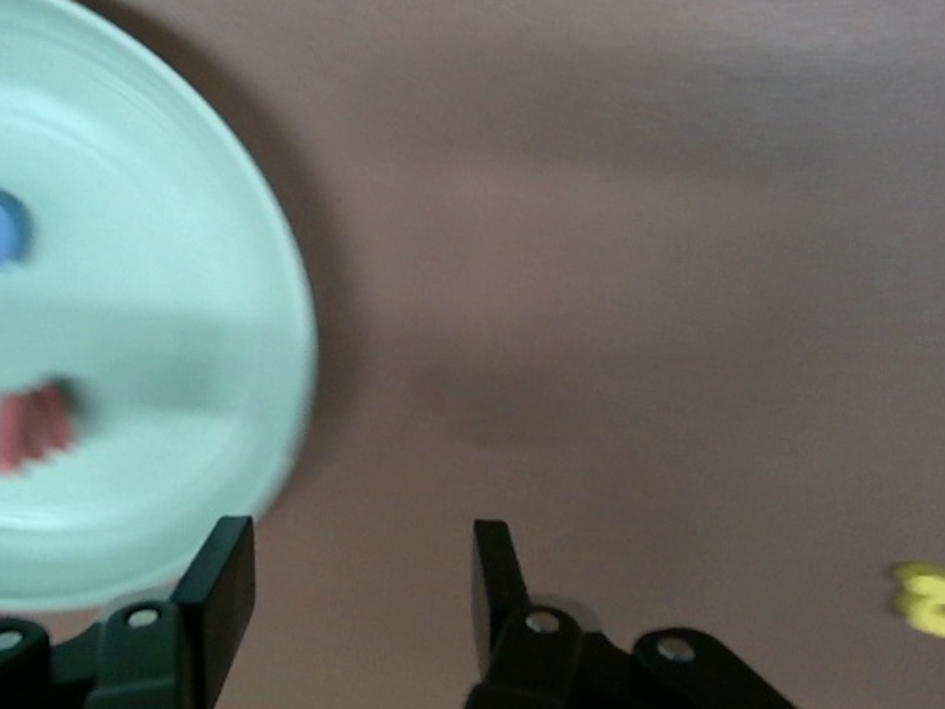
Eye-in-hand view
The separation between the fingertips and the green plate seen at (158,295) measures 4.4 inches.
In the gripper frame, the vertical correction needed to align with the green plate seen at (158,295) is 2.3 inches up.
